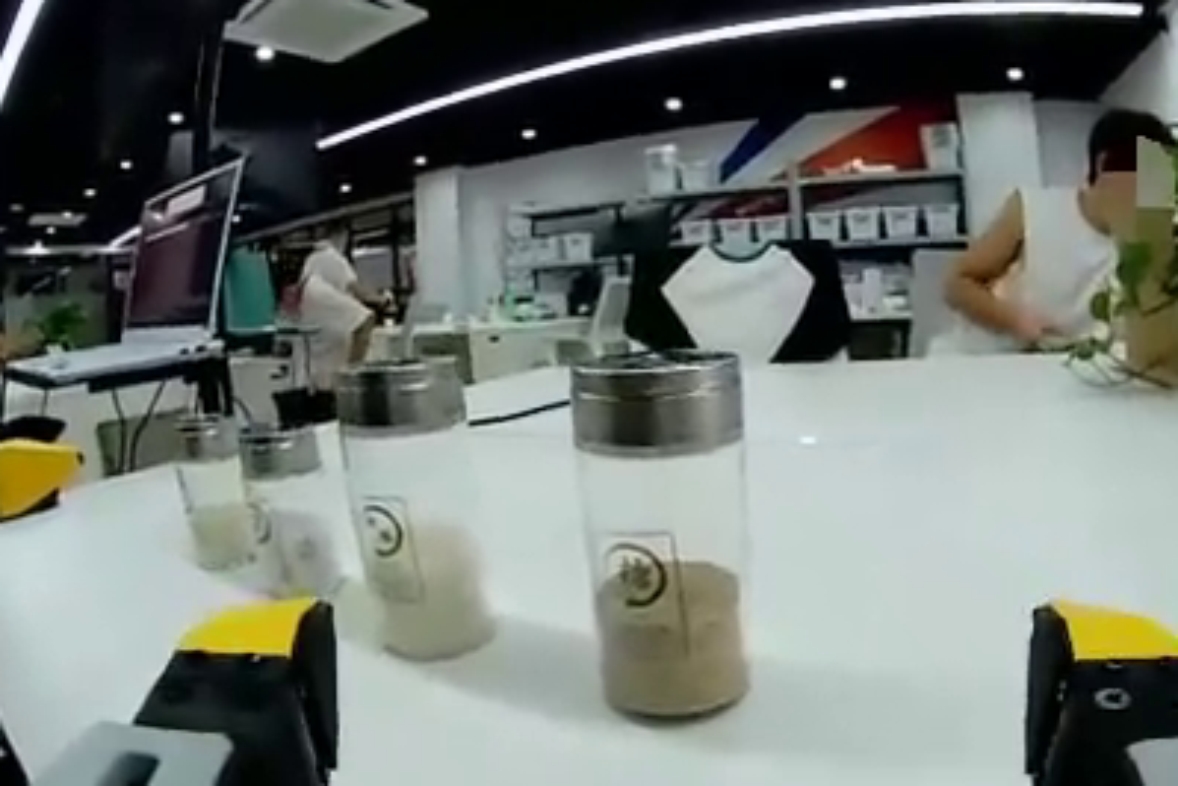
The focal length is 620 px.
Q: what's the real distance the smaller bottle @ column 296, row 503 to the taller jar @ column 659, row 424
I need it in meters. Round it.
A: Roughly 0.21 meters.
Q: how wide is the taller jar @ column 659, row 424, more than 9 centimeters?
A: No.
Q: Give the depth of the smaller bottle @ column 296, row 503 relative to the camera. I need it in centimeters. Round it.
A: Roughly 26 centimeters.
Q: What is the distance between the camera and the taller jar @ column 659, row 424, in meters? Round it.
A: Roughly 0.17 meters.
